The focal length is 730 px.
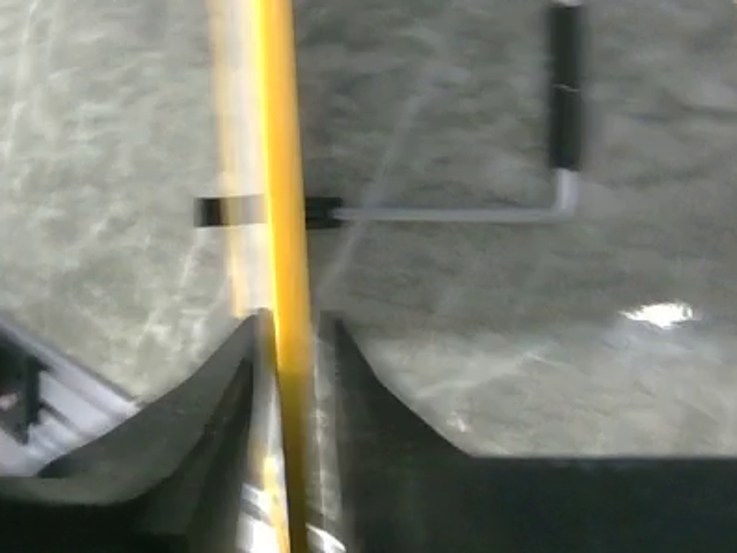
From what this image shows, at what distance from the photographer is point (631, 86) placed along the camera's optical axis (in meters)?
0.230

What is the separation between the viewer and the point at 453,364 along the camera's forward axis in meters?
0.287

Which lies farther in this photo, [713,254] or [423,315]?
[423,315]

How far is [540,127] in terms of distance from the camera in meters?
0.250

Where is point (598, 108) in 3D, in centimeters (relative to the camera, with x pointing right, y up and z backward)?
(7.3, 5.4, -23.7)

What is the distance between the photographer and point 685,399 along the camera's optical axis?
0.237 metres

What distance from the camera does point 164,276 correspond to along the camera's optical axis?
39.4 centimetres

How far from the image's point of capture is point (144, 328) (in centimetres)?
41.5

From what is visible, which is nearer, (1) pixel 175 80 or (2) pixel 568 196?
(2) pixel 568 196

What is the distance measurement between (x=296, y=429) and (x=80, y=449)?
5.2 cm

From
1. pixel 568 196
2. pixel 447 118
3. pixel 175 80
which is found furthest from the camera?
pixel 175 80

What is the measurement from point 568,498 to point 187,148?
35.4cm

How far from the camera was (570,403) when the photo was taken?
0.261m

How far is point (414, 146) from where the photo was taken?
0.282 meters

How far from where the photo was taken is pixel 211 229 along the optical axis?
363 mm

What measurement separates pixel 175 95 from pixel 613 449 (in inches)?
10.20

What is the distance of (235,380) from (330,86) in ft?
0.715

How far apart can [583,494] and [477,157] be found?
0.785 ft

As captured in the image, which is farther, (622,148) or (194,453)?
(622,148)

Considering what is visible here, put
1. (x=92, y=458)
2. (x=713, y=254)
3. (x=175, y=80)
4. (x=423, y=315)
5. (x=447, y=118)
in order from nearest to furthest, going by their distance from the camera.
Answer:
(x=92, y=458) → (x=713, y=254) → (x=447, y=118) → (x=423, y=315) → (x=175, y=80)

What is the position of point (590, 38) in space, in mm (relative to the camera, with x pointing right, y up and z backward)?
(71, 76, -234)

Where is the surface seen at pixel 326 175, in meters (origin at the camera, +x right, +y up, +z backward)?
(-0.018, 0.043, -0.311)

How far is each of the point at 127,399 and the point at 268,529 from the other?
12.7 cm
